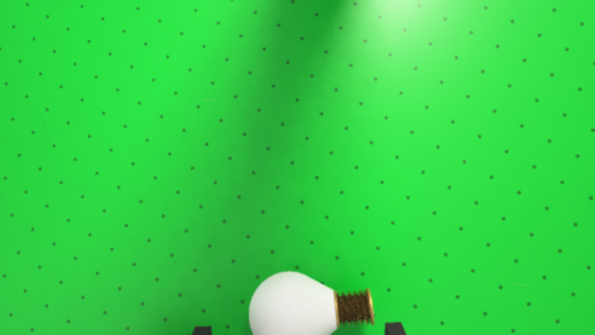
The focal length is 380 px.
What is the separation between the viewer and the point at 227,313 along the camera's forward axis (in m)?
0.202

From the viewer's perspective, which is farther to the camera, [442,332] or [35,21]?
[35,21]

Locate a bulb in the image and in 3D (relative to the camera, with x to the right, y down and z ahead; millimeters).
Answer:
[305,306], at (3, 60, 166)

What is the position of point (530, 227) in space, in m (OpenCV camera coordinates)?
(0.117, 0.030, 0.192)

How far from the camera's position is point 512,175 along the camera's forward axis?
194 millimetres

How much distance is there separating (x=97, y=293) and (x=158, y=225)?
1.98 inches

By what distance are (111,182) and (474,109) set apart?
7.87 inches

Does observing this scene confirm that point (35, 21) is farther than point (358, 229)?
Yes

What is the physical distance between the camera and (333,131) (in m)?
0.204

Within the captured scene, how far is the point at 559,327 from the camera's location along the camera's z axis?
0.187 meters

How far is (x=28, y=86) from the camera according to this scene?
0.727ft

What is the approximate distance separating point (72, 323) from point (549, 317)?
24.9cm

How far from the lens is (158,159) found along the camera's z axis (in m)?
0.212

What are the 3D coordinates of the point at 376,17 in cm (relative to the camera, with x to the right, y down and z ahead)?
(4.2, -8.1, 20.6)

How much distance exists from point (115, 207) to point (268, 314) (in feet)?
0.354

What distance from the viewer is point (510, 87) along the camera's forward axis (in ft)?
0.648

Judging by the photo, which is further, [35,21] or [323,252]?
[35,21]

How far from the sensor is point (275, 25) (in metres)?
0.211
